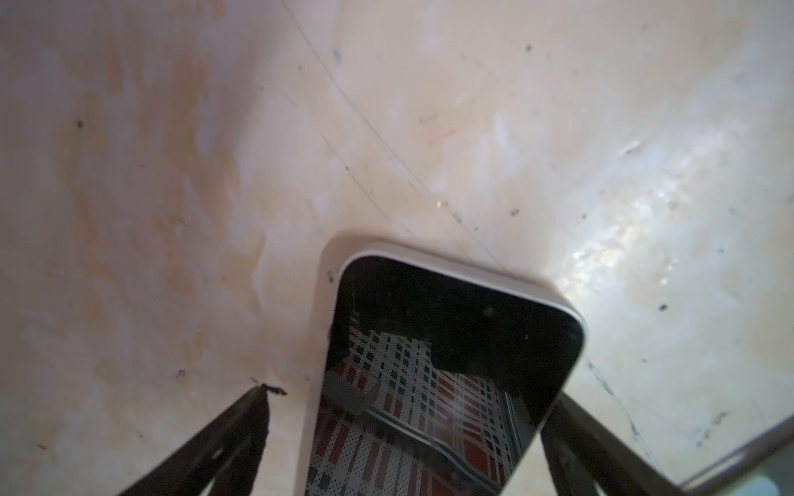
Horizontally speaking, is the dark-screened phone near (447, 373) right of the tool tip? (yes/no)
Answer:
yes
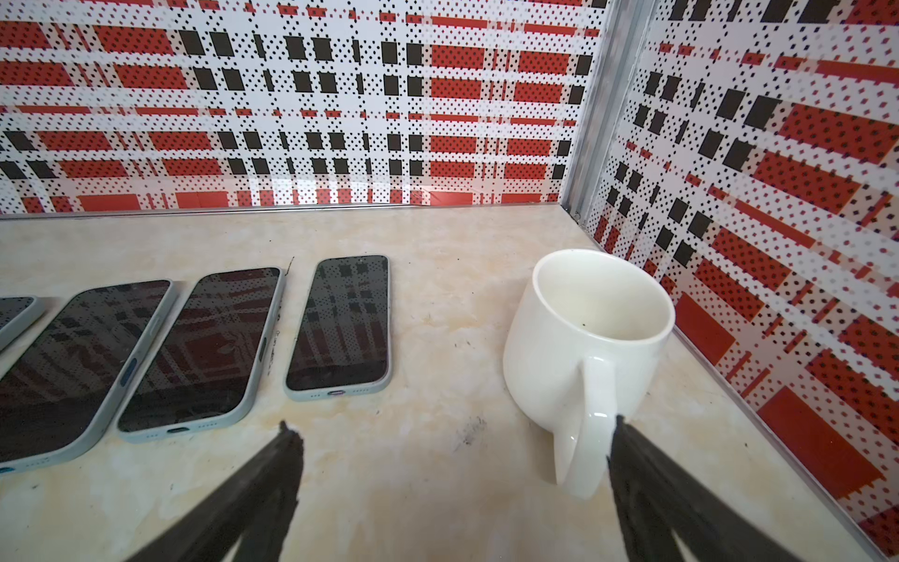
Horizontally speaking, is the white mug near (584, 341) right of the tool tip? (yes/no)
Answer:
yes
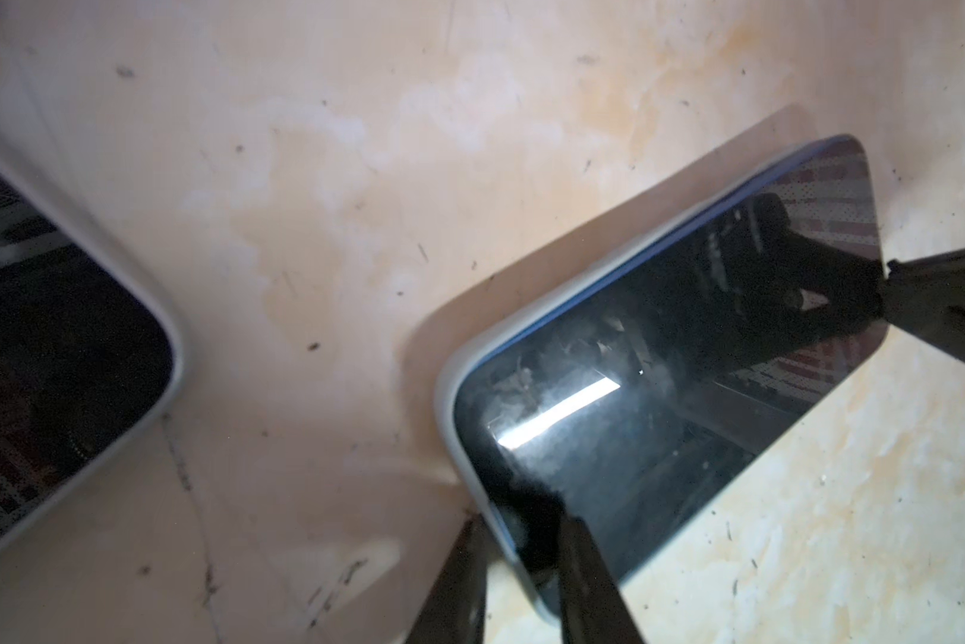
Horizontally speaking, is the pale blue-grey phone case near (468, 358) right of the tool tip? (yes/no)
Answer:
no
